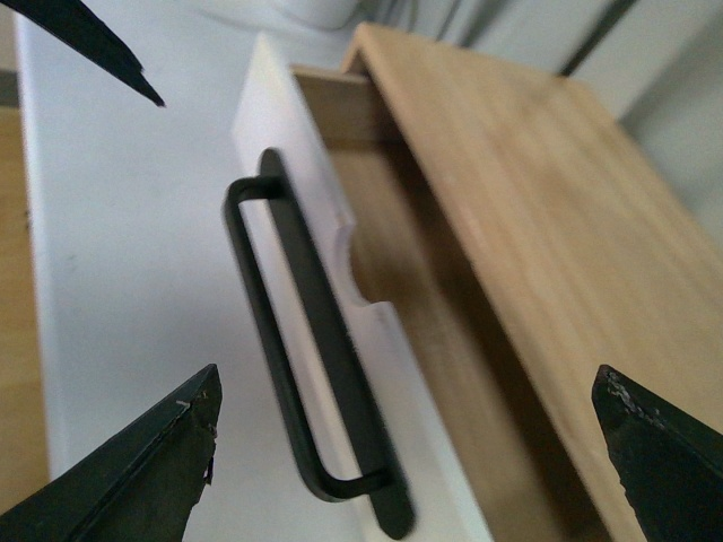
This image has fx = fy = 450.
The actual distance between the surface at (262, 191) and the surface at (407, 504) is close to 6.6 inches.
The real-world distance between the surface at (44, 273) and the surface at (166, 314) is approximately 3.5 inches.
Of the surface at (391, 264) and the surface at (407, 504), the camera is closer to the surface at (407, 504).
Of the surface at (44, 273) and the surface at (333, 317), the one in front from the camera's view is the surface at (333, 317).
